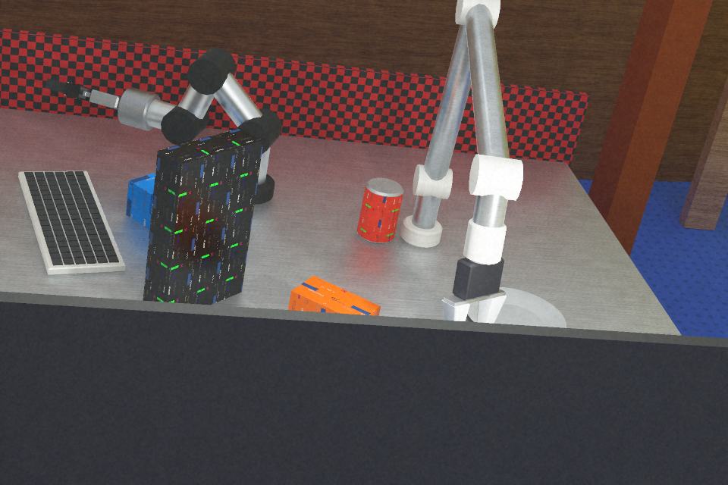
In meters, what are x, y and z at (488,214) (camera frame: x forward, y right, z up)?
(1.706, 0.181, 0.041)

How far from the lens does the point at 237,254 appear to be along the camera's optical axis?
197.8cm

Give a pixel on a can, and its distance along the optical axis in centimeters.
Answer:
(380, 211), 223.5 centimeters

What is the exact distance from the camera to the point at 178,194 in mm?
1796

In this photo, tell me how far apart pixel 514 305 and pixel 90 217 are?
0.789 metres

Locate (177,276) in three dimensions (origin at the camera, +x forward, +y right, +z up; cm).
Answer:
(188.0, -29.9, -5.4)

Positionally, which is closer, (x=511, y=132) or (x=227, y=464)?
(x=227, y=464)

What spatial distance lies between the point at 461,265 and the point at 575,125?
43.63 inches

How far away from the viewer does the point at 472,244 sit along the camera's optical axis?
5.656ft

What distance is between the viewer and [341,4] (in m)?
4.292

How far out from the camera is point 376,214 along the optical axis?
2239 millimetres

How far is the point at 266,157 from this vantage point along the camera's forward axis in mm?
2307

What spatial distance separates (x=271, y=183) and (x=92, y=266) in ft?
1.547

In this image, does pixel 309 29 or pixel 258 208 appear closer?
pixel 258 208

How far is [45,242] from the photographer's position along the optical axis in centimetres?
204.1

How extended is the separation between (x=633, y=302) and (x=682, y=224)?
2672 mm

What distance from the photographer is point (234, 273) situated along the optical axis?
6.549 ft

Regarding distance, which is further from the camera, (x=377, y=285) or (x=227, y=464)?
(x=377, y=285)
